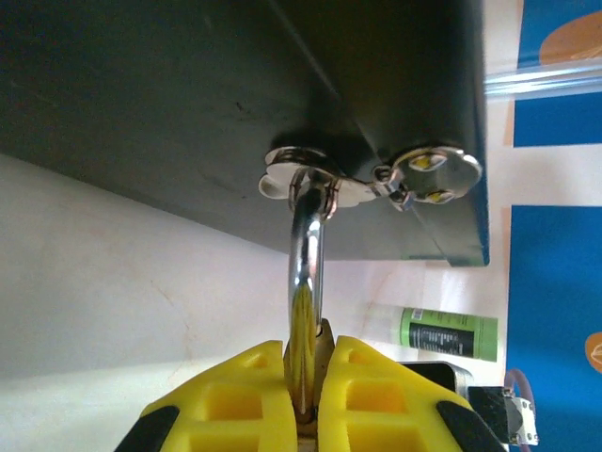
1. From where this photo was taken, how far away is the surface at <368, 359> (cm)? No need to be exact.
Looks like 8 centimeters.
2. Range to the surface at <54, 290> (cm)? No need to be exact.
9 centimeters or so.
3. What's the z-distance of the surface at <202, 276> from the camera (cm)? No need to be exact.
14 centimeters or so.
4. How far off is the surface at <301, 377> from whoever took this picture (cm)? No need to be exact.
It's roughly 7 centimeters from the lens.
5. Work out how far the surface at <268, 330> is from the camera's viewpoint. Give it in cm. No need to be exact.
Estimated at 19 centimeters.
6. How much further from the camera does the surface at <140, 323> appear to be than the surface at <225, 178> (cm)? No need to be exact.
The surface at <140, 323> is 4 centimeters farther back.
